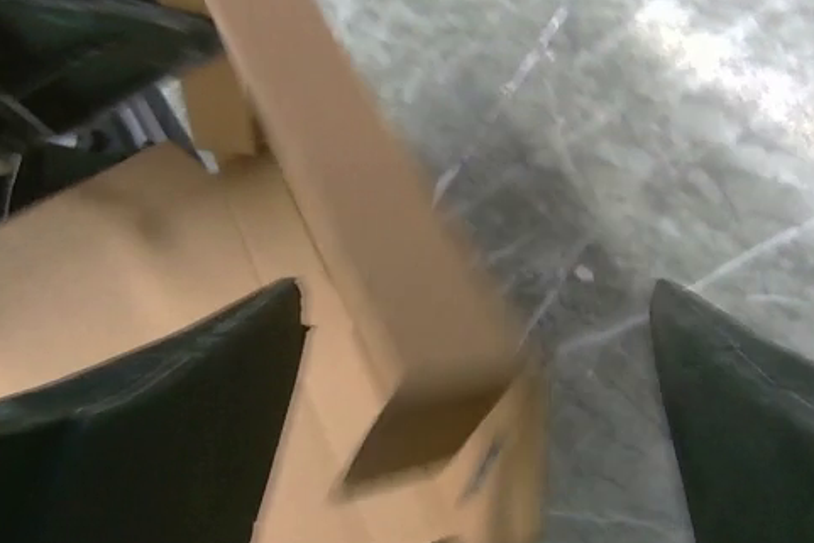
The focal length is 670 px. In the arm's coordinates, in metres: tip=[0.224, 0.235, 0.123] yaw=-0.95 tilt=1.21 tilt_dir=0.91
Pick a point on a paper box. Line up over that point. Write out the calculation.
Paper box: pixel (412, 445)
Going straight down, the gripper lands at: (474, 295)
Offset right in the picture ~ -0.005 m
Offset up in the picture ~ -0.032 m
Picture right, in the arm's axes = (cos(yaw), sin(yaw)) = (cos(-0.95), sin(-0.95)) = (0.582, -0.813)
Picture up, in the arm's axes = (-sin(yaw), cos(yaw)) = (0.813, 0.582)
Move = offset right * picture right + offset up * picture up = -0.005 * (0.582, -0.813) + (-0.032) * (0.813, 0.582) = (-0.029, -0.015) m
Target = tip + move = (0.224, 0.235) + (-0.029, -0.015) = (0.195, 0.220) m
Length of the move = sqrt((-0.029)**2 + (-0.015)**2) = 0.033 m
Lined up to begin with (within 0.02 m)? 0.033 >= 0.02, so no
